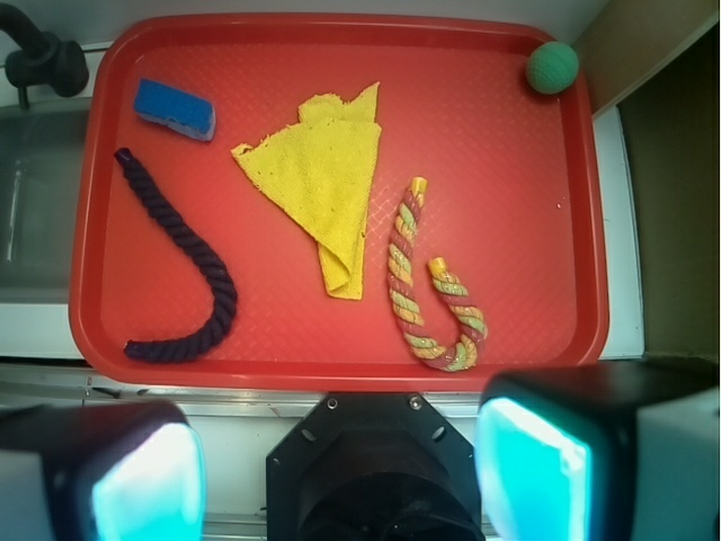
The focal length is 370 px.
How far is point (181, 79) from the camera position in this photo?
302 millimetres

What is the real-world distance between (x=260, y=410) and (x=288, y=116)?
232mm

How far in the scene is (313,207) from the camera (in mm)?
279

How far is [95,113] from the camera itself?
0.28m

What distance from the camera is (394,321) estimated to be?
27.9cm

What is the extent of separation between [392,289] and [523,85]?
0.21 m

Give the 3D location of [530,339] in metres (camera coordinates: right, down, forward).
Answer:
(0.144, 0.049, 0.280)

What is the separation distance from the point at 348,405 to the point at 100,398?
0.19 m

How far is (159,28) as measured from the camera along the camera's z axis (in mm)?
297

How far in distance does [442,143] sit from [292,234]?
0.14m

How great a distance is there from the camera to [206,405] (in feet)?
0.91

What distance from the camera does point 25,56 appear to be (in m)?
0.26

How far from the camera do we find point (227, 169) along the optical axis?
291 millimetres

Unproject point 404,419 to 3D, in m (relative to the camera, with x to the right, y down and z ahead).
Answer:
(0.043, 0.100, 0.256)

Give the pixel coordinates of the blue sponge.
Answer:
[176,109]
